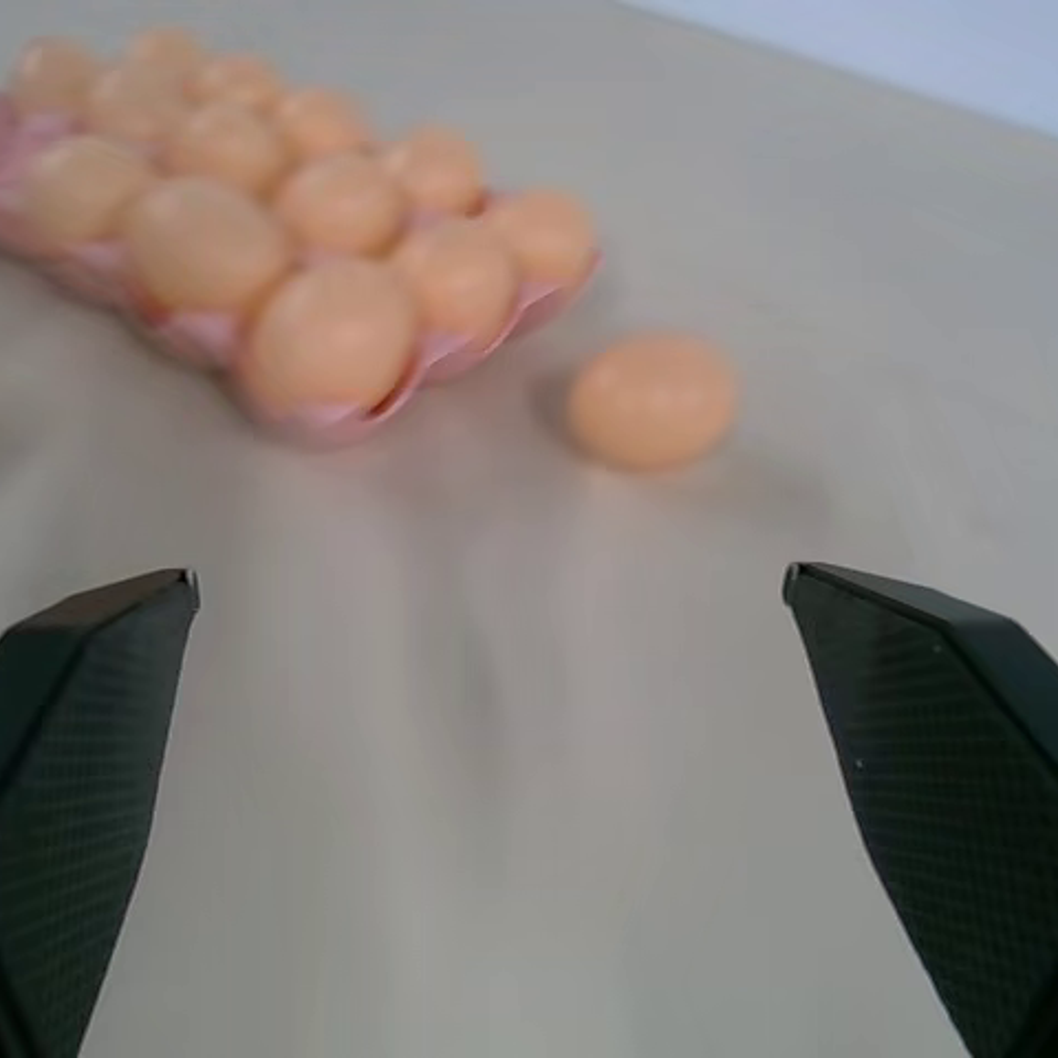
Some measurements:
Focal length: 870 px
estimated width of the egg @ 653,402 (cm): 4.4
the egg @ 653,402 depth (from camera) (cm): 21.9
